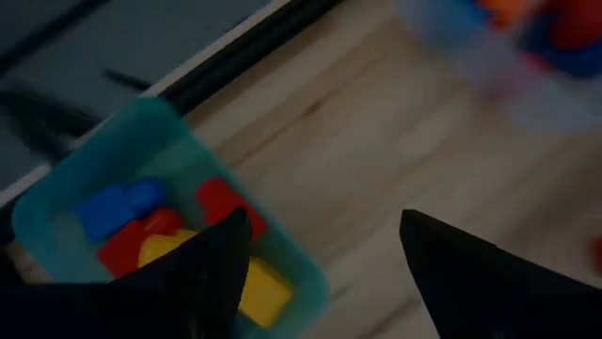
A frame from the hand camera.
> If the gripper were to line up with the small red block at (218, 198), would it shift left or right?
left
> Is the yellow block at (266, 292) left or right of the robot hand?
left
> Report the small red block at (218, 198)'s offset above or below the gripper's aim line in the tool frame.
down by 42 millimeters
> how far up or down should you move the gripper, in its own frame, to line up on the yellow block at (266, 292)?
down by 96 millimeters
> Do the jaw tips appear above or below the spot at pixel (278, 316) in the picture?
above
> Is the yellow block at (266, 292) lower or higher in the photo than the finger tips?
lower
